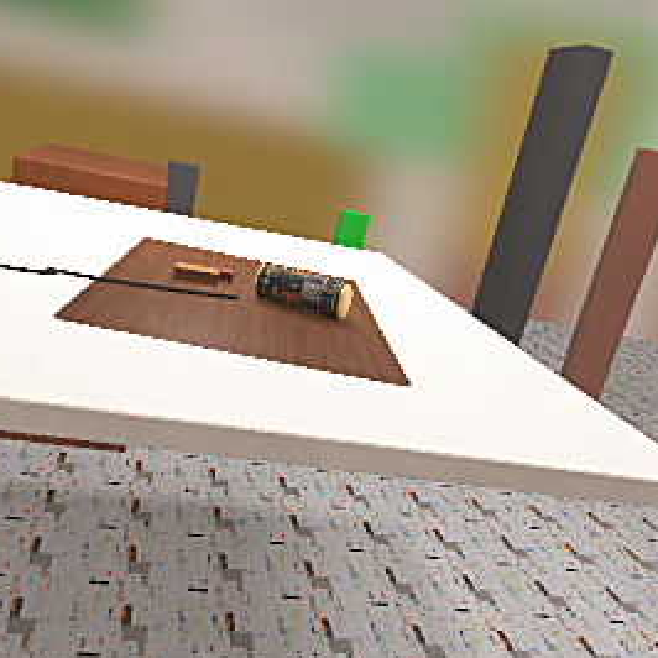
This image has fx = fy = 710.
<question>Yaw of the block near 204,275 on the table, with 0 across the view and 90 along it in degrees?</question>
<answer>14</answer>
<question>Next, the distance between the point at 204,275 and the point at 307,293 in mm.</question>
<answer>164</answer>
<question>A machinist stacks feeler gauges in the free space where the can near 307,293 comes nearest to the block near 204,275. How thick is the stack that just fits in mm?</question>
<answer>61</answer>
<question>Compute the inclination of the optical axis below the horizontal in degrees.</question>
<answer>14</answer>
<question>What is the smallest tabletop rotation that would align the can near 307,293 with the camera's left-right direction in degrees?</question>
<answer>19</answer>
